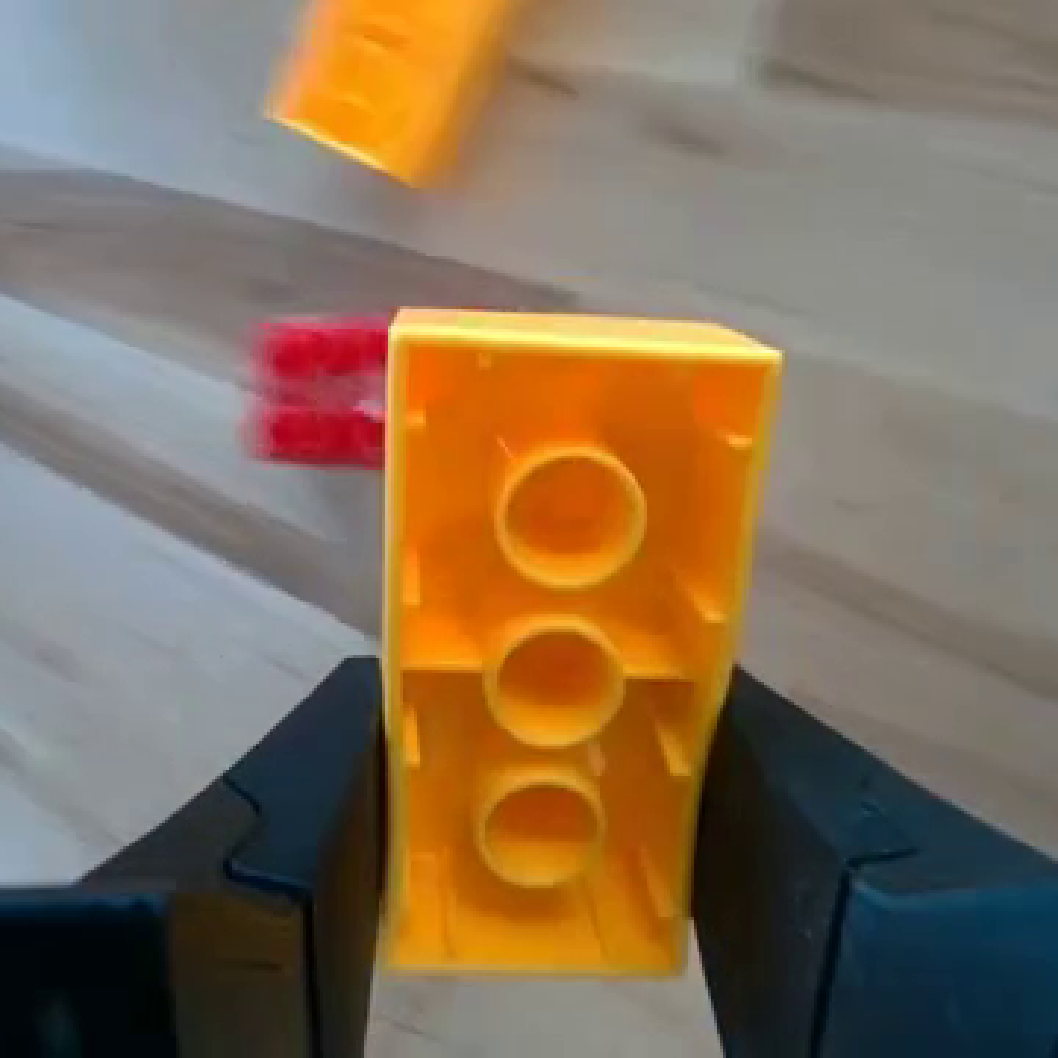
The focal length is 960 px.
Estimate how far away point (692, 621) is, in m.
0.09
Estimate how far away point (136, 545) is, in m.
0.27
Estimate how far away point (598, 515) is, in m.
0.08
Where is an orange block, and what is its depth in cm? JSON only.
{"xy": [577, 424], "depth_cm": 8.1}
